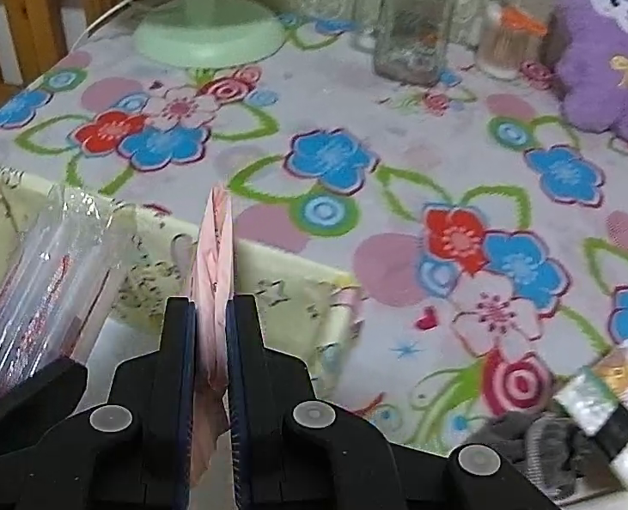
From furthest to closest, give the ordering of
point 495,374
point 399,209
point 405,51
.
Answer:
point 405,51 → point 399,209 → point 495,374

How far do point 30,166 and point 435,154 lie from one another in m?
0.34

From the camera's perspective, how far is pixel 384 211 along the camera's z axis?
1.270ft

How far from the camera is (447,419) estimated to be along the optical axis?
0.913 feet

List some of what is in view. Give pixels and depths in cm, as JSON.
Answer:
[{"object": "purple plush", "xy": [611, 46], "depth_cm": 45.7}, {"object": "thin pink pack", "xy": [214, 270], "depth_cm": 14.4}]

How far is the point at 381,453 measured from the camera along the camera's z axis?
77mm

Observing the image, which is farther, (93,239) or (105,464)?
(93,239)

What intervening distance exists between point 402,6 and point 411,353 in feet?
1.08

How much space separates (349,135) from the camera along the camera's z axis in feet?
1.47

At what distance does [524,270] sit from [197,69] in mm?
369

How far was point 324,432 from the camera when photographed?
8.1cm

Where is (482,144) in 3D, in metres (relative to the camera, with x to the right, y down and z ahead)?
(0.157, -0.095, 0.461)

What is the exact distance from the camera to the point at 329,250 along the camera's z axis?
0.36 m

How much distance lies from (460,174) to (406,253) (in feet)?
0.36

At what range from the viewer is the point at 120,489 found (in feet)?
0.23

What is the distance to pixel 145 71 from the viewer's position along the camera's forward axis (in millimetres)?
501

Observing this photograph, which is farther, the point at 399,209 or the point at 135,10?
the point at 135,10

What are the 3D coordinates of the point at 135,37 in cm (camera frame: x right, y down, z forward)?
(-19.7, -24.5, 53.6)
